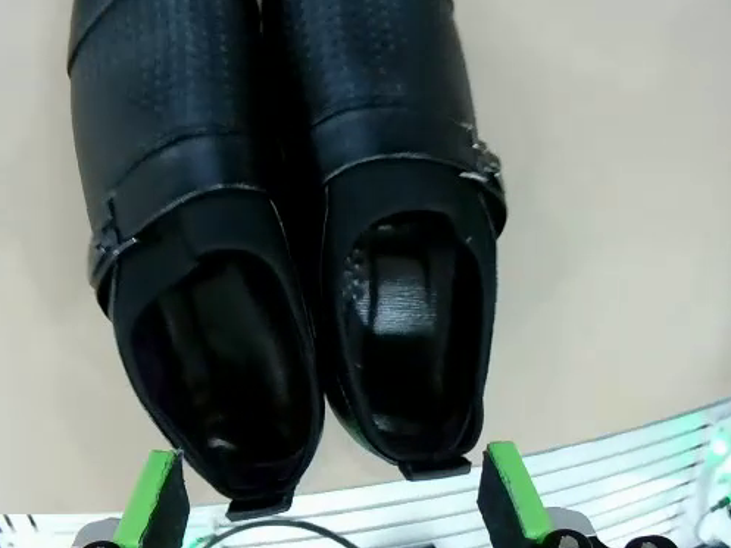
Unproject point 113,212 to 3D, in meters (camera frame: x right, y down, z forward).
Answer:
(-0.084, -0.022, 0.166)

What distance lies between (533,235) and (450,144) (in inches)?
5.18

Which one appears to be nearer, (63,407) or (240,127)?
(240,127)

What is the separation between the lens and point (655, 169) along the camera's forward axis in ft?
0.953

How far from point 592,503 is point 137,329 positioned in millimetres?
565

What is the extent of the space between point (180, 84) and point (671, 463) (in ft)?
2.167

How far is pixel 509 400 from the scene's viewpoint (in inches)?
12.22

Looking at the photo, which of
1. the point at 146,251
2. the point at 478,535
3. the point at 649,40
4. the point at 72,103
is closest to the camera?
the point at 146,251

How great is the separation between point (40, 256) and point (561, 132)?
282mm

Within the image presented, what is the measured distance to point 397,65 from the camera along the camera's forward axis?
0.178 metres

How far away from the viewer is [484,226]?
181 mm

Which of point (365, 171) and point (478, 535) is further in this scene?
point (478, 535)

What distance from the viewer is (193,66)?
16.7 cm

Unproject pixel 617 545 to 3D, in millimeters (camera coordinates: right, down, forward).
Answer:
(336, 348, 582)

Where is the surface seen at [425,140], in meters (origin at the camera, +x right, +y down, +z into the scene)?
(0.020, -0.043, 0.168)

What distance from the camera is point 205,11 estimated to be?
17.4 centimetres

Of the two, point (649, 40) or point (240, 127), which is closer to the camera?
point (240, 127)

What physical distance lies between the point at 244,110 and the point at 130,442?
20.5 centimetres

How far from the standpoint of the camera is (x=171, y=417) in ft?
0.589

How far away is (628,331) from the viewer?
0.316 metres

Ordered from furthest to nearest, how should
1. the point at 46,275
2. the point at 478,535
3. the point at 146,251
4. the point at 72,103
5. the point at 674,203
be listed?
the point at 478,535
the point at 674,203
the point at 46,275
the point at 72,103
the point at 146,251

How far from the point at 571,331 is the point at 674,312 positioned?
0.284ft

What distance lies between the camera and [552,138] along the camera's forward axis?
27.4 cm
